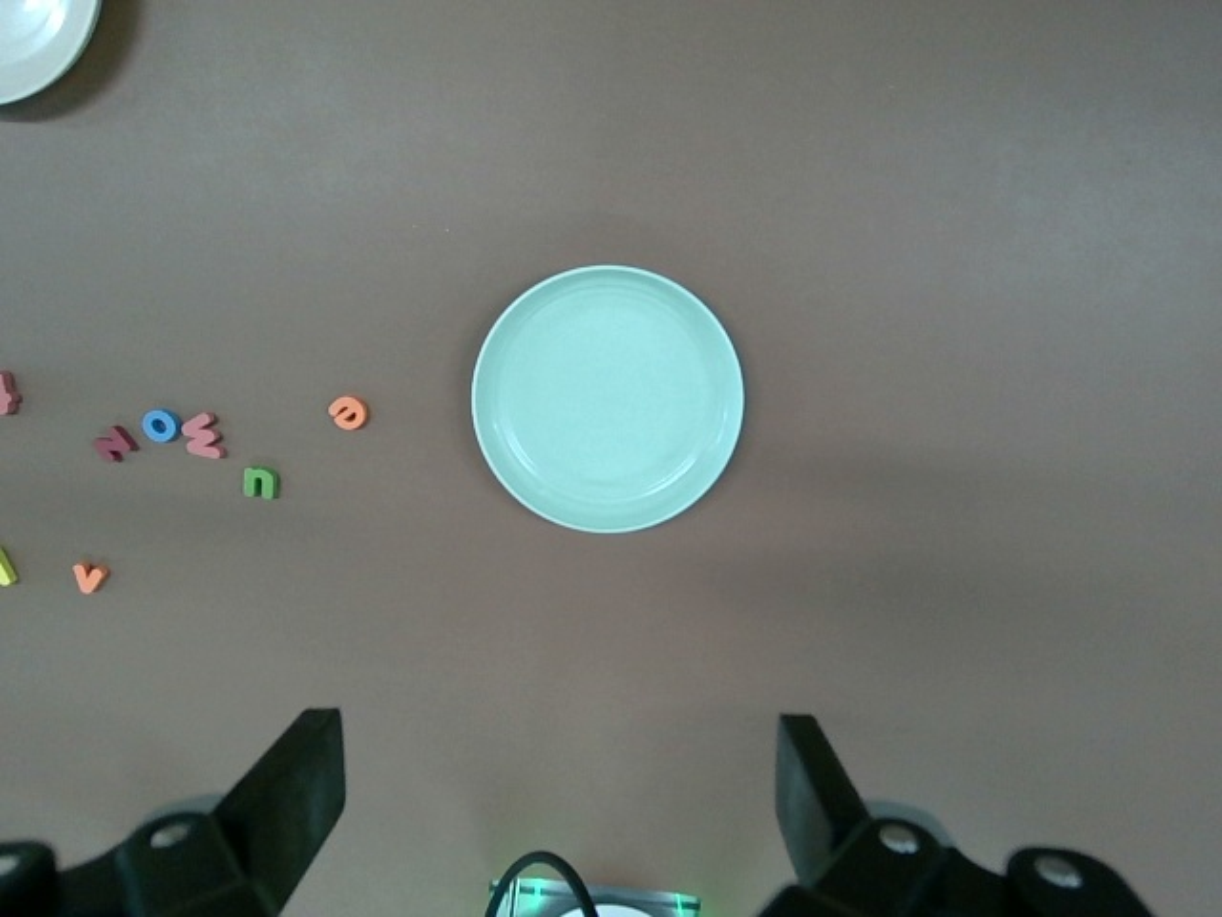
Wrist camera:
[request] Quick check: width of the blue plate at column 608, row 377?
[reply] 197 mm.
